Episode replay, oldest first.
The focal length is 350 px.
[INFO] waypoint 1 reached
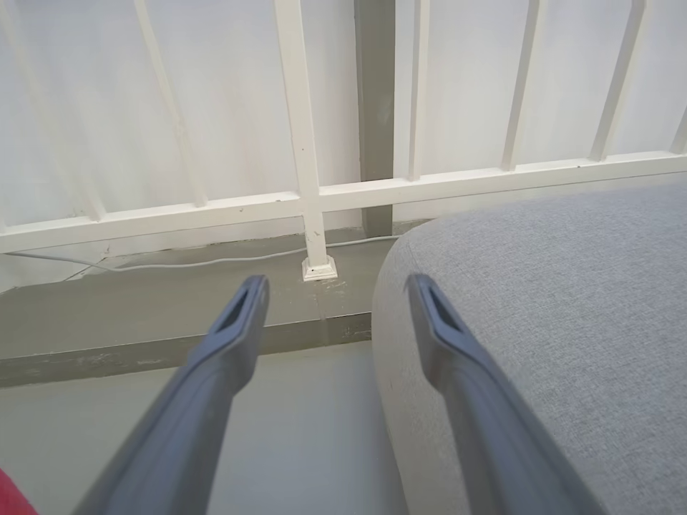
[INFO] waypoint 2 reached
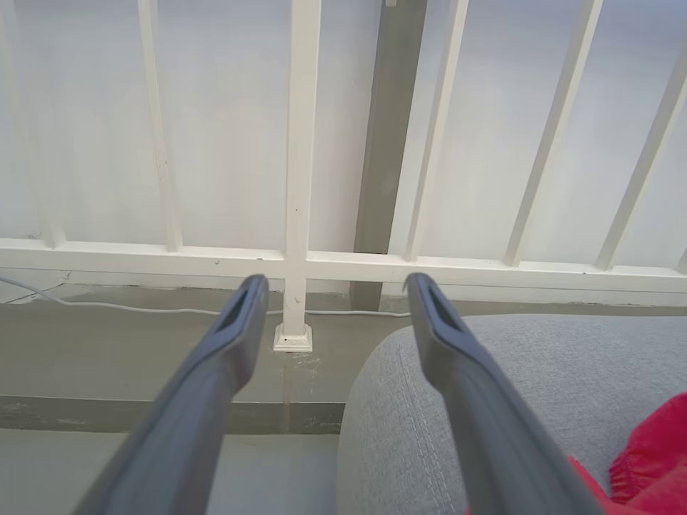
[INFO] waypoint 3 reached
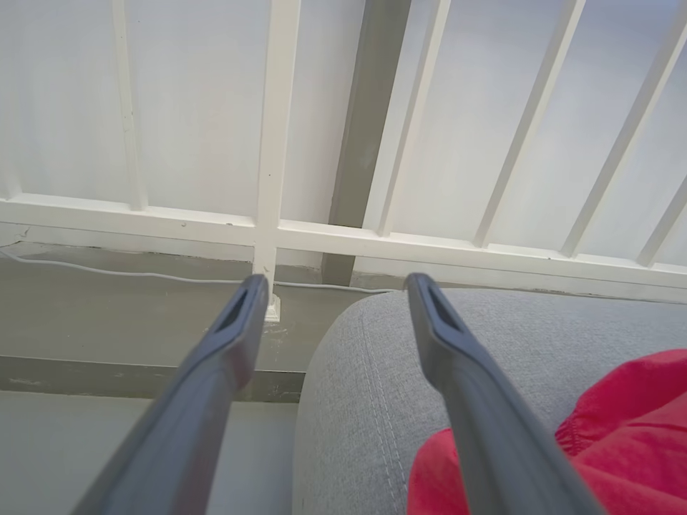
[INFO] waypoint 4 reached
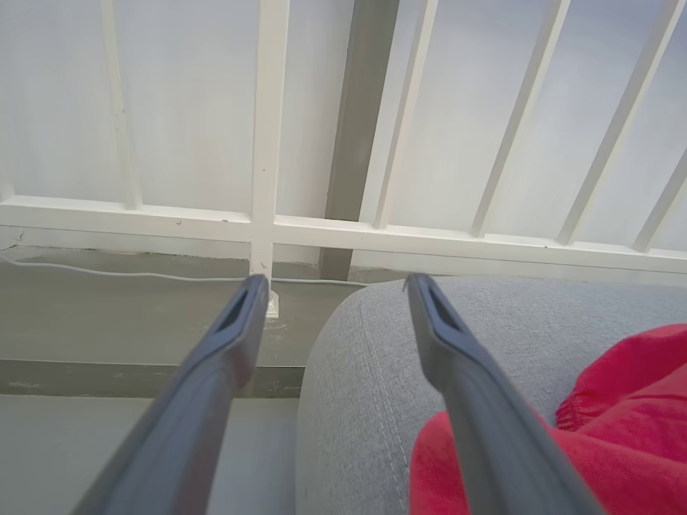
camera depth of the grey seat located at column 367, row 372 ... 25 centimeters
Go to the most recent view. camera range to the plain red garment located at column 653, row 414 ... 13 centimeters
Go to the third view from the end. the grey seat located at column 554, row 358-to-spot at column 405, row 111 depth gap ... 40 centimeters
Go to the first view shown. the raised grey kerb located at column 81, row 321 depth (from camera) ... 66 centimeters
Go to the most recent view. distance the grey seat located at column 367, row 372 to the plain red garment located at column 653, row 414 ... 15 centimeters
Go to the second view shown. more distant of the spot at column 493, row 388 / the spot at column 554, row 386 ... the spot at column 554, row 386
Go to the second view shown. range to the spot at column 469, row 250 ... 89 centimeters
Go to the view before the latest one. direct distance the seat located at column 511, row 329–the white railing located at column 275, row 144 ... 39 centimeters
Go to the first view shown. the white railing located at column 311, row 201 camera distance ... 65 centimeters
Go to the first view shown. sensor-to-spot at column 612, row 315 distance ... 24 centimeters
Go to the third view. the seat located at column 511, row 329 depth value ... 28 centimeters
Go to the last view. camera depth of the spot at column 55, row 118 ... 65 centimeters
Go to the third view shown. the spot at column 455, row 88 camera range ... 73 centimeters
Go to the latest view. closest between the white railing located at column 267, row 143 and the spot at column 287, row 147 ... the white railing located at column 267, row 143
